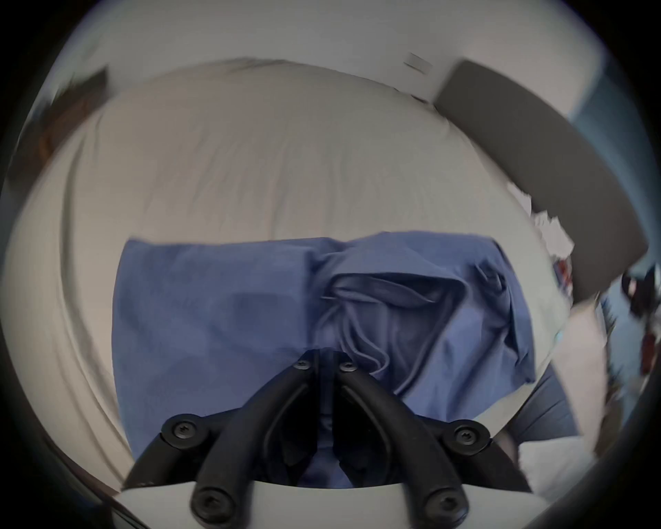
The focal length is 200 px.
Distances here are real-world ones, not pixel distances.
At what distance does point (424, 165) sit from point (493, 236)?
18.1cm

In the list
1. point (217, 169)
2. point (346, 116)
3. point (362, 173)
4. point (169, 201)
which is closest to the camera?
point (169, 201)

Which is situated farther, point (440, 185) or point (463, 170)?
point (463, 170)

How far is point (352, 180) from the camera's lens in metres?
0.221

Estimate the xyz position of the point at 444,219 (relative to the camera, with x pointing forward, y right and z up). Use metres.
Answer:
(0.239, 0.158, 0.064)

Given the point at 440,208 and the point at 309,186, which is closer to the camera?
the point at 309,186

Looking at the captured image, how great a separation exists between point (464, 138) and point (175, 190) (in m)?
1.059

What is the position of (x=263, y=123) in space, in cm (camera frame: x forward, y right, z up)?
(24.6, -10.7, 22.6)

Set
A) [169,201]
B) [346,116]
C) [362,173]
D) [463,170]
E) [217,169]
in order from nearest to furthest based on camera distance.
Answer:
[169,201]
[217,169]
[362,173]
[346,116]
[463,170]

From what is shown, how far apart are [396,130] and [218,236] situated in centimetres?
44.2

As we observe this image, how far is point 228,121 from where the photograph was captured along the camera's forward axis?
23.2cm

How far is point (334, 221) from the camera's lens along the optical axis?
0.600 ft

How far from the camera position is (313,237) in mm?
167

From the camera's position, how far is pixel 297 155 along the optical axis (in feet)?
0.722

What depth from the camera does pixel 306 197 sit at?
0.621 feet

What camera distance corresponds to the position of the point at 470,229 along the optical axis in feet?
0.821

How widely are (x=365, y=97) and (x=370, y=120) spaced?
26.0cm

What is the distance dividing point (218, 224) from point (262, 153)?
11.9 centimetres

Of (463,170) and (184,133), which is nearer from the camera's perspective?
(184,133)

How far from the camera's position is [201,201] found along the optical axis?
0.156 meters

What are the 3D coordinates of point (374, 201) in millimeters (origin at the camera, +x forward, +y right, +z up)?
(213, 50, 73)

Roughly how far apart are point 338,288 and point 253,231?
8.5cm

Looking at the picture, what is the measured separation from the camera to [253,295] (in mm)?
123
